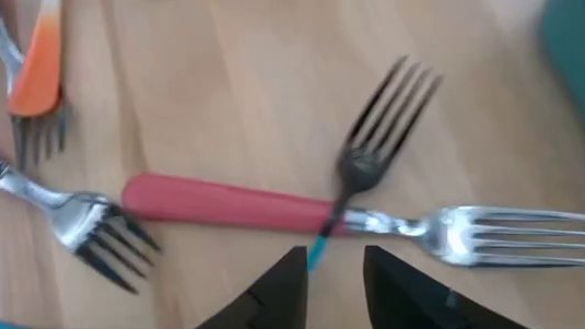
Would cropping away the left half of this picture keep the red handle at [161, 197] in view?

No

If this photo were mirrored left to right, would the red handle end up on the right half?

Yes

